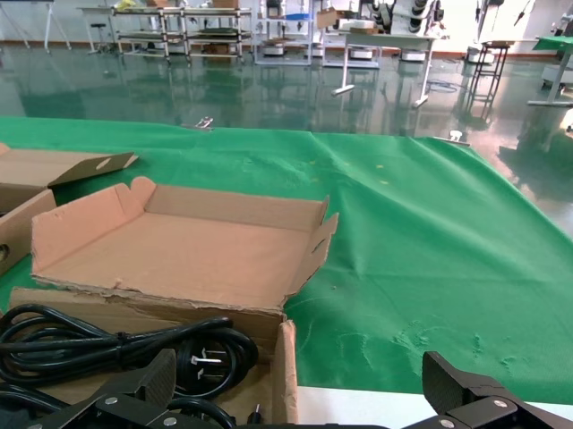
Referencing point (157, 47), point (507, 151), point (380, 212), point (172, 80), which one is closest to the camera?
point (380, 212)

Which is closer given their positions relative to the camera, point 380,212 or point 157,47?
point 380,212

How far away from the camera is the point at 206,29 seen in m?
4.676

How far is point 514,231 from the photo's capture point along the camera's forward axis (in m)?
0.427

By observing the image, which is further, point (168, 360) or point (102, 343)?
point (102, 343)

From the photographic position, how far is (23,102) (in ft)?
10.428

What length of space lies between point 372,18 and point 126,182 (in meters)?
3.000

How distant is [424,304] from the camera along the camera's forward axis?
32.7 centimetres

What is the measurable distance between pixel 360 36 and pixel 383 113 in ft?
2.111

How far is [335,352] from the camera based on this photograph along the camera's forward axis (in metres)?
0.286

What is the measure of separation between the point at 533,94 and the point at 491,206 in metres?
3.822

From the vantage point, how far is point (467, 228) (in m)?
0.435

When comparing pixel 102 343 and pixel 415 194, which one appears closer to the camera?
pixel 102 343

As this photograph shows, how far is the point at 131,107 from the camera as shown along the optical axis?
313.9cm

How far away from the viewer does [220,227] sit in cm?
42.7

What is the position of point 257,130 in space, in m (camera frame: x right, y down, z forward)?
(-0.063, -0.175, 0.719)

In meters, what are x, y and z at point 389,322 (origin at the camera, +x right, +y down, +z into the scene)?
(0.090, 0.094, 0.310)

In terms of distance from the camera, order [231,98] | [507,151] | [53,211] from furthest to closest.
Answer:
[231,98] → [507,151] → [53,211]

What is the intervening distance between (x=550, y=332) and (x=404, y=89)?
361.8cm

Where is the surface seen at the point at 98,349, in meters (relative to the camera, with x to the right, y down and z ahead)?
(-0.142, 0.099, 0.259)

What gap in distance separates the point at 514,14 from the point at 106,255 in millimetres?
4711

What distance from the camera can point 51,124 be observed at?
0.745 metres

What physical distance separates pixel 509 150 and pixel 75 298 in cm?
271.1
